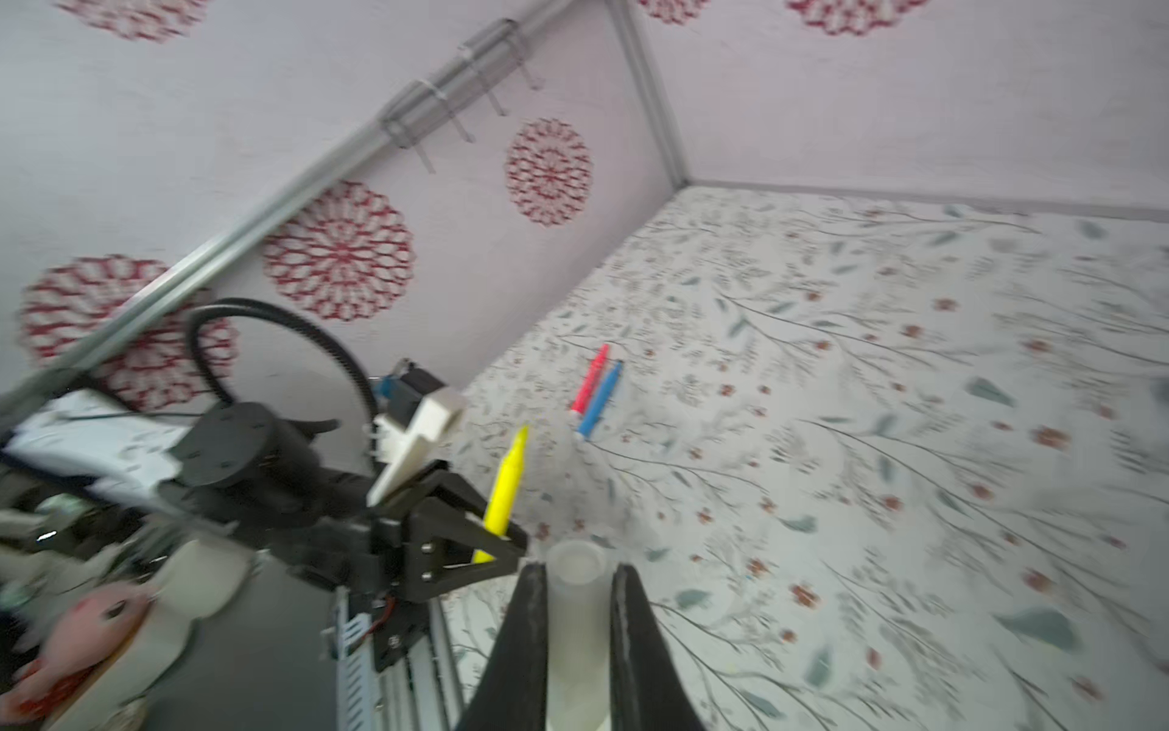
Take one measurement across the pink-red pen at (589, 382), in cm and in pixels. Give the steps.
Physical size ≈ 10.9 cm
Opposite edges: (576, 412), (607, 344)
Size in pixels = √((607 − 576)² + (412 − 344)²) = 75 px
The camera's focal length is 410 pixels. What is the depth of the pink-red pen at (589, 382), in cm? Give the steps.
Depth = focal length × physical size ÷ size in pixels = 410 × 10.9 ÷ 75 = 59.6 cm
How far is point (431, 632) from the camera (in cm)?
43.7
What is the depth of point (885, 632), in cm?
26.6
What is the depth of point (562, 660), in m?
0.065
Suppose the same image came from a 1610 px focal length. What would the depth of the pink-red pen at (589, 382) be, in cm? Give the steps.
Depth = focal length × physical size ÷ size in pixels = 1610 × 10.9 ÷ 75 = 234.0 cm
